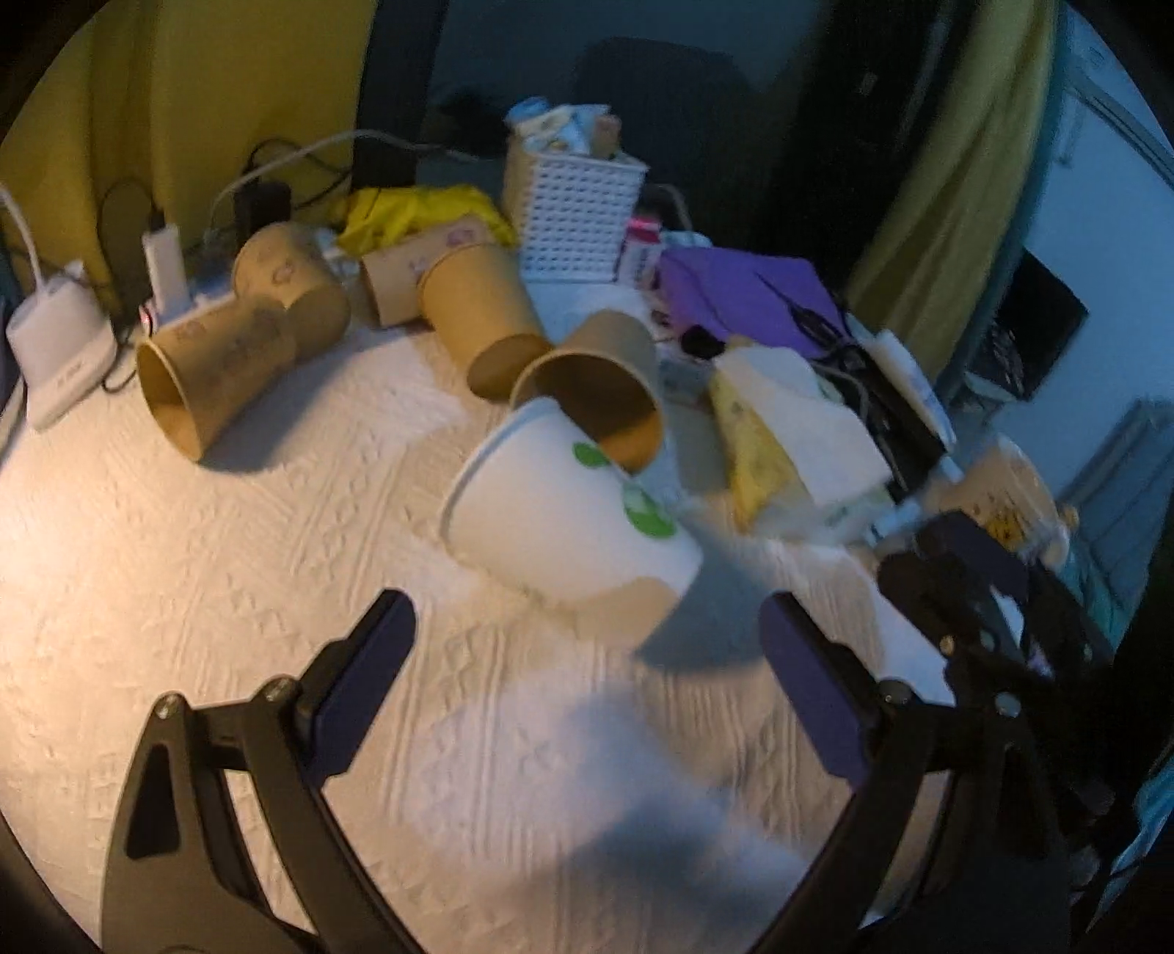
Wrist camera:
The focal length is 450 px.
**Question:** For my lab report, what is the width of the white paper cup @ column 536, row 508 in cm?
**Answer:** 5.5 cm

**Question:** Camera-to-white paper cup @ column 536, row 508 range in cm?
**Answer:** 14.6 cm

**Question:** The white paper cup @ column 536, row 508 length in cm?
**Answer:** 8.4 cm

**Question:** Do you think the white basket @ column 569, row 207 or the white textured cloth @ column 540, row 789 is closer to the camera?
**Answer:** the white textured cloth

